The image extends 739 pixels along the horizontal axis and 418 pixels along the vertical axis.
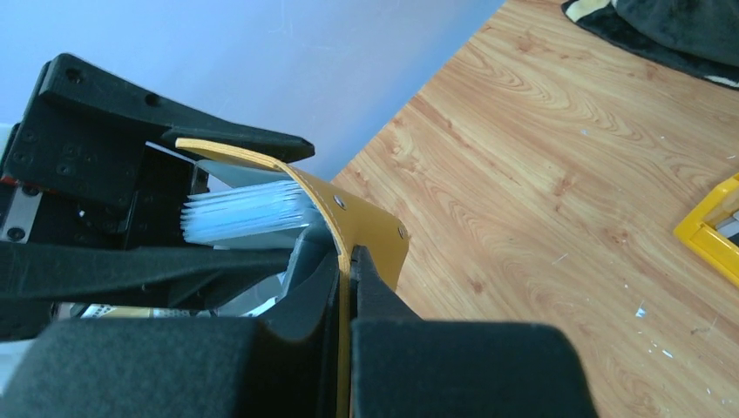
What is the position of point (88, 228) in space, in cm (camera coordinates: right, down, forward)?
(-12.5, 1.0, 16.7)

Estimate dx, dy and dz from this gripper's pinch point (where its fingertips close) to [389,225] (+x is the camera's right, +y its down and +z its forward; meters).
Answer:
(0.018, -0.010, 0.039)

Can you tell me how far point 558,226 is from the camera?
1.511ft

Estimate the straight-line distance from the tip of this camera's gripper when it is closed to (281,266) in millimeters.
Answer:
33

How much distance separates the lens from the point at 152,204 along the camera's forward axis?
19.1 centimetres

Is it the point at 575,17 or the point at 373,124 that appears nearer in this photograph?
the point at 575,17

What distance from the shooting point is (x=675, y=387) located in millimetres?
347

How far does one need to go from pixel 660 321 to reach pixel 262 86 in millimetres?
588

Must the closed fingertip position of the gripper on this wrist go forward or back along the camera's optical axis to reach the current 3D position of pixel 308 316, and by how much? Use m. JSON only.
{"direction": "back", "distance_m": 0.069}

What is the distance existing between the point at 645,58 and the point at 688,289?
29.8 centimetres

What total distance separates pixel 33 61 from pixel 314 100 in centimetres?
36.5

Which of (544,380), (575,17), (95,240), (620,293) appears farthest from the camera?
(575,17)

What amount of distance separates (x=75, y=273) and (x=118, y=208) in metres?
0.039

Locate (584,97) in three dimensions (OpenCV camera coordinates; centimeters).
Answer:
(29.7, -14.9, 50.6)

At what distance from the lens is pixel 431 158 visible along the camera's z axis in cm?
60.9

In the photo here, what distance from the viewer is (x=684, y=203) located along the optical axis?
15.67 inches

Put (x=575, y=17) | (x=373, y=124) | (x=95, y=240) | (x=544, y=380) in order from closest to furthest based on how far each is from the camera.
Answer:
(x=544, y=380) < (x=95, y=240) < (x=575, y=17) < (x=373, y=124)

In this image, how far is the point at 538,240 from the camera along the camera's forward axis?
46.6 centimetres

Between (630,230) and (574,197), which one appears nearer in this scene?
(630,230)

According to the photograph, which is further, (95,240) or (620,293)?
(620,293)

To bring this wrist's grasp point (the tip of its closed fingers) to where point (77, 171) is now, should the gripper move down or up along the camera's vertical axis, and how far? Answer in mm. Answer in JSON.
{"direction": "up", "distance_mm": 36}

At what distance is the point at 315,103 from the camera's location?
646 millimetres

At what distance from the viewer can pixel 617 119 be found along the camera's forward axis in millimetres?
470

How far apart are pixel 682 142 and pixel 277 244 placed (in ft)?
1.585

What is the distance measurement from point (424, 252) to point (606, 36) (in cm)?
39.1

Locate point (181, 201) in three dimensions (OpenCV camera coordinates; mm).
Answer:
(-101, -3, 204)

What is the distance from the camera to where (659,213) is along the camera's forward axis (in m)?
0.407
